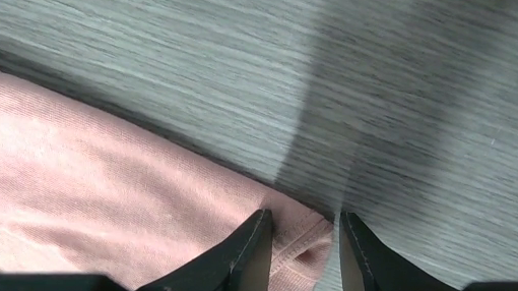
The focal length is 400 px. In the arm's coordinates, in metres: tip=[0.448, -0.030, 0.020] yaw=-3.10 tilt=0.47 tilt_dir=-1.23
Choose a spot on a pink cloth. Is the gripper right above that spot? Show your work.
Pink cloth: at (89, 192)
Going straight down, the gripper lands at: (303, 219)
Gap right in the image ≈ -0.086 m
Gap up in the image ≈ 0.005 m
Image right, in the arm's axes = (cos(yaw), sin(yaw)) = (cos(-3.10), sin(-3.10)) = (-0.999, -0.042)
Image up, in the arm's axes = (-sin(yaw), cos(yaw)) = (0.042, -0.999)
Move = gap right · image right + gap up · image up = -0.086 · (-0.999, -0.042) + 0.005 · (0.042, -0.999) = (0.086, -0.001) m
Goal = tip + move = (0.448, -0.030) + (0.086, -0.001) = (0.534, -0.031) m
Distance to move = √(0.086² + (-0.001)²) = 0.086 m
Lined up (within 0.02 m)? 0.086 ≥ 0.02, so no
